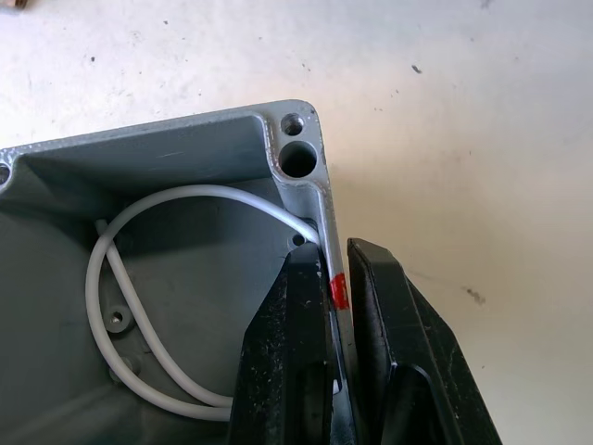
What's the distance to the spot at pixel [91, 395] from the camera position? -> Approx. 0.098 meters.
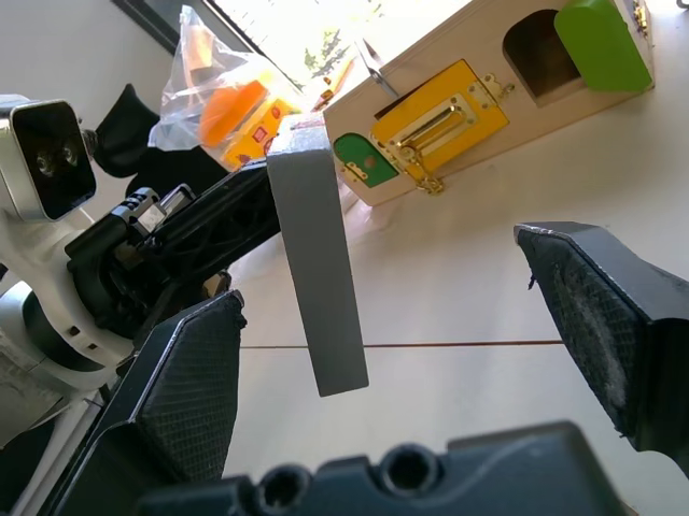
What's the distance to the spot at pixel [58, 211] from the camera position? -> Approx. 0.146 meters.
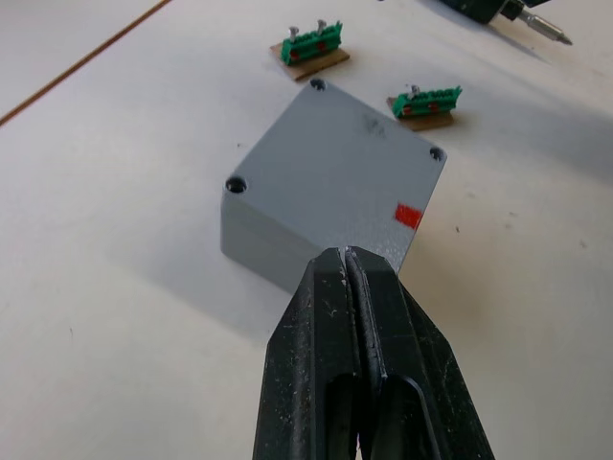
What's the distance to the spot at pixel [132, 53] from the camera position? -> Approx. 0.223 meters.
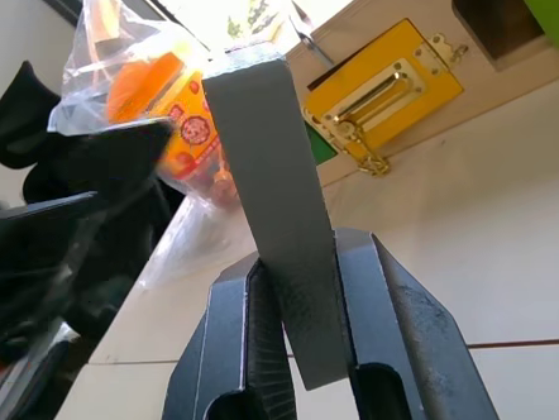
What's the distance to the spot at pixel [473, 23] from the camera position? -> Approx. 0.306 meters.
